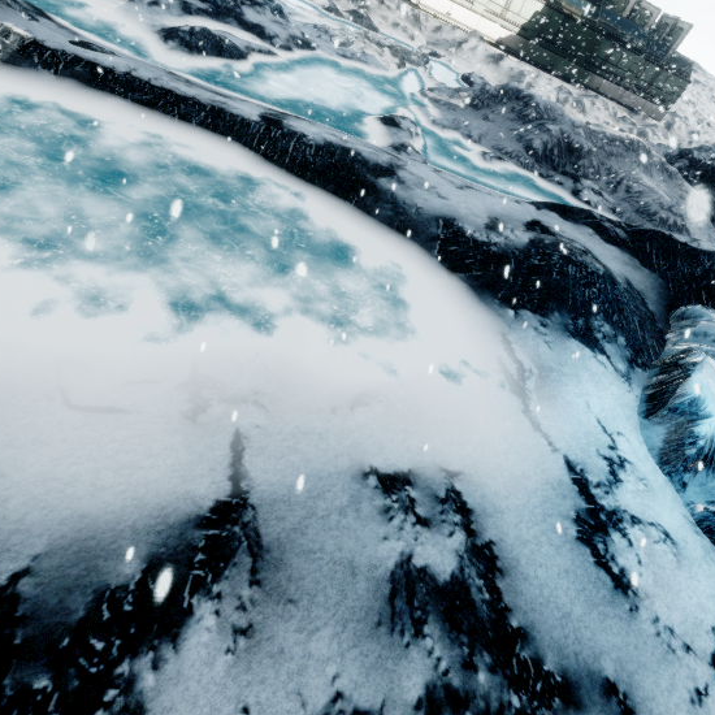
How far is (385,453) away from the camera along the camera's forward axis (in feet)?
13.3

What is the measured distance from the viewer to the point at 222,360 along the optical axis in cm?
426

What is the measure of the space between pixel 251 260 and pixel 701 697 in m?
6.12

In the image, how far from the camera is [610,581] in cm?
369

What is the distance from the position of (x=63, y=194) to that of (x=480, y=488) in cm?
604

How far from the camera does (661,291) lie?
26.9 feet

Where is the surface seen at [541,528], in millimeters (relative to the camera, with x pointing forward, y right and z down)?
(3958, 1764, 1625)

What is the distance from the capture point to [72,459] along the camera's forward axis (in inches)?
125

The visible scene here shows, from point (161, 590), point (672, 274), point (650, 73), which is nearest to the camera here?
point (161, 590)

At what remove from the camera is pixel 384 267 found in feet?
21.1

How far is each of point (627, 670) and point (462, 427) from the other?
2.35 metres

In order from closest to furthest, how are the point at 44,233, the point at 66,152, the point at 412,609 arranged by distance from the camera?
the point at 412,609 → the point at 44,233 → the point at 66,152

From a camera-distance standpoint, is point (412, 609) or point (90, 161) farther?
point (90, 161)

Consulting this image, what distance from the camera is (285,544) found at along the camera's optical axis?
122 inches

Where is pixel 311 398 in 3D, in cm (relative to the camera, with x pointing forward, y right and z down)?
(426, -46, 41)

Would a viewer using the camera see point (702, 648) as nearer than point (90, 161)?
Yes

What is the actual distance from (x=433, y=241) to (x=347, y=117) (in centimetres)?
562

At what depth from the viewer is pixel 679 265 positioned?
28.5 feet

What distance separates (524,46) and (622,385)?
2729 cm

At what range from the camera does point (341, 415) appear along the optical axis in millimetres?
4205

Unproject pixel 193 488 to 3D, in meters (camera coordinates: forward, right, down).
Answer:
(3.27, -1.24, 0.99)

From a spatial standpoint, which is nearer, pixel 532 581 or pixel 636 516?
pixel 532 581

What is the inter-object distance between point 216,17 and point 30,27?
6.23 m
